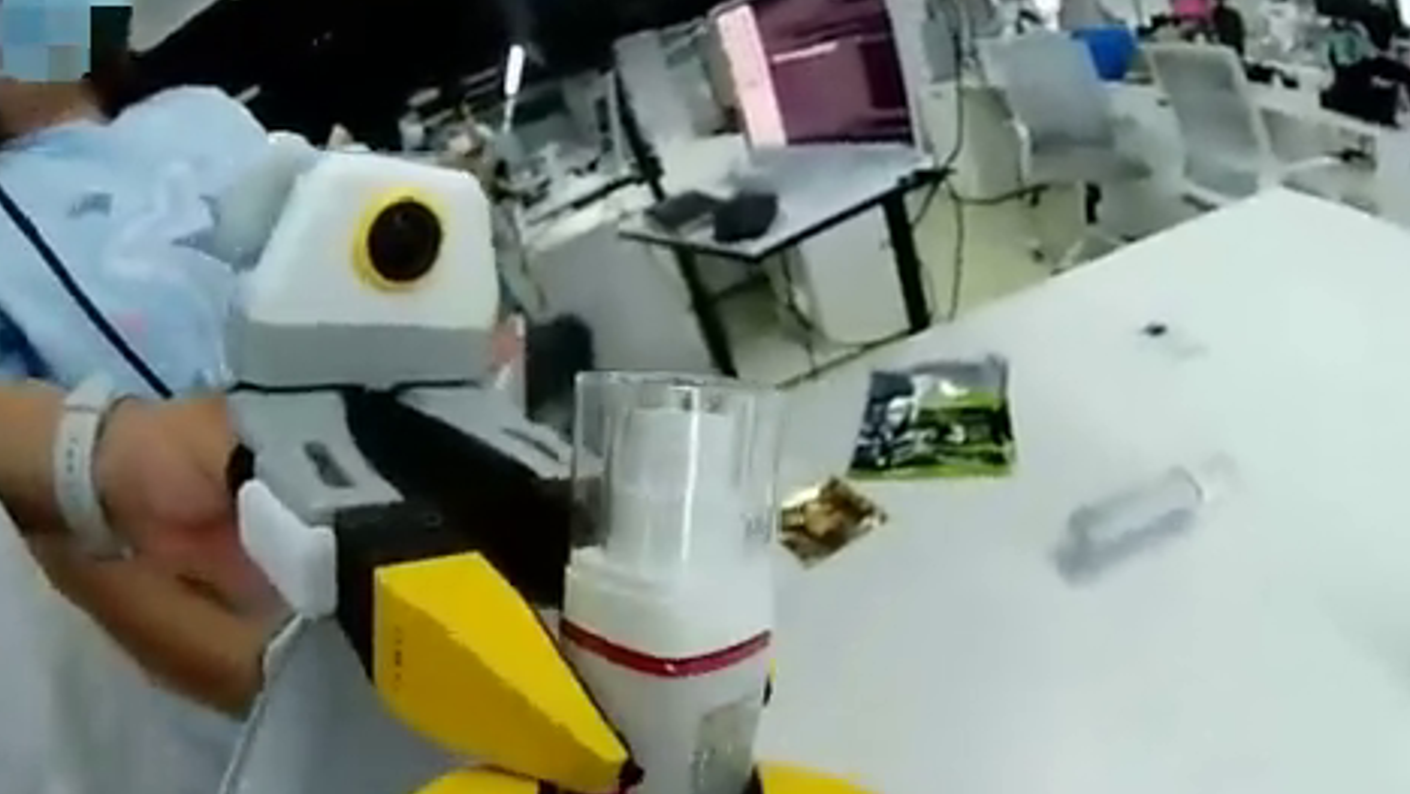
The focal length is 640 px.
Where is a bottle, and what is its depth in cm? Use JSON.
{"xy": [671, 569], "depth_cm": 8.7}
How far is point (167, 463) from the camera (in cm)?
15.4
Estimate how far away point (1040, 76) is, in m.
1.869
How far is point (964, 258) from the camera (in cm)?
249.8
